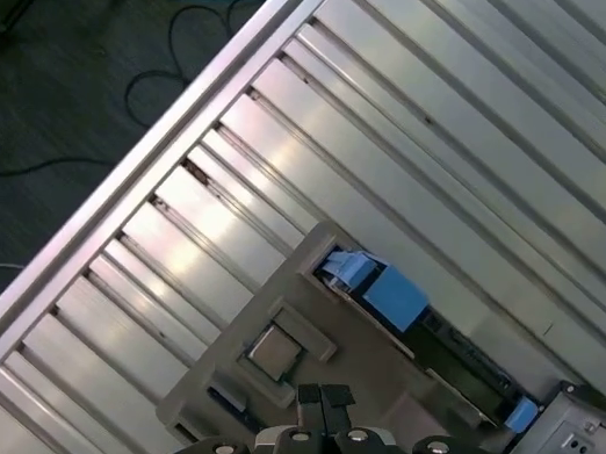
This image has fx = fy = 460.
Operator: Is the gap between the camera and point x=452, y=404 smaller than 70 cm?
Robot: yes
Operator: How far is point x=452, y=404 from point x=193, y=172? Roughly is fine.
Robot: It's about 28 cm.
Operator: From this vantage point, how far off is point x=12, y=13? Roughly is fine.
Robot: I'd estimate 116 cm.
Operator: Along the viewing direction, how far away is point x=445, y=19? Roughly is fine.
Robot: Its depth is about 40 cm.
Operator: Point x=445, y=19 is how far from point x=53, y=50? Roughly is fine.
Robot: Roughly 115 cm.
